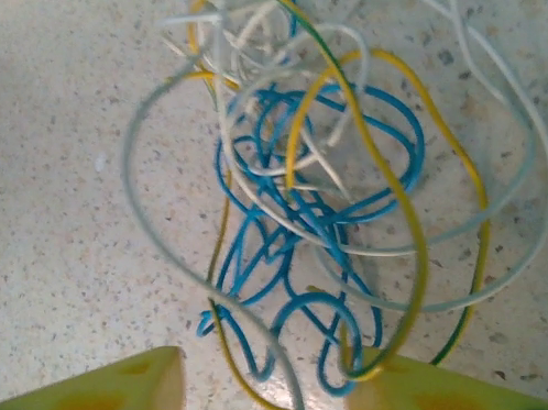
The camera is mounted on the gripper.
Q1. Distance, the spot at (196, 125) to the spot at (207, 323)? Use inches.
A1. 3.1 inches.

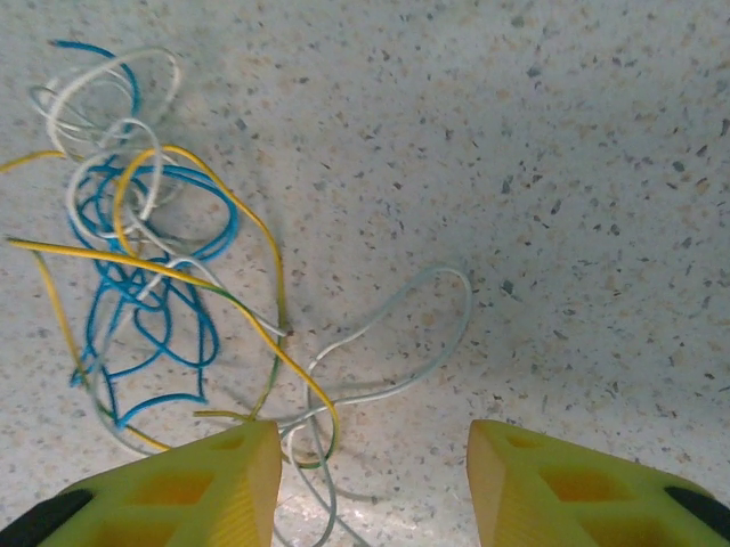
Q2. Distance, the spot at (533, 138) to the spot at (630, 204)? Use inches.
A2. 1.4 inches.

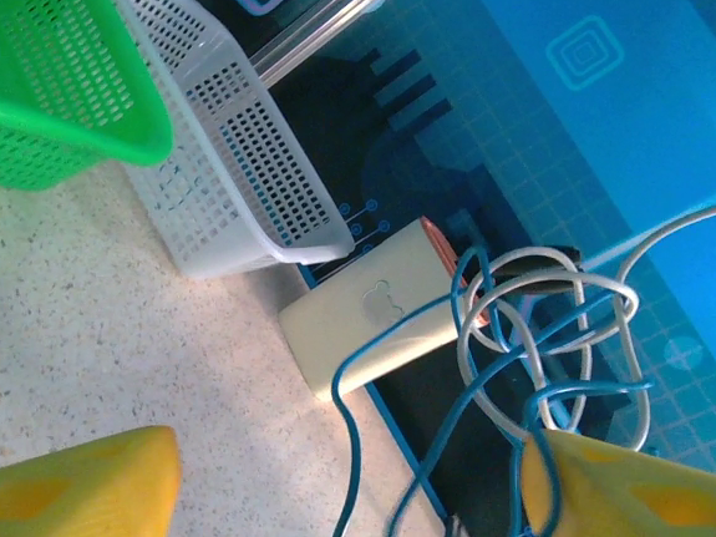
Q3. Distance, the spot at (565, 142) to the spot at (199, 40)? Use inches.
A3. 19.5 inches.

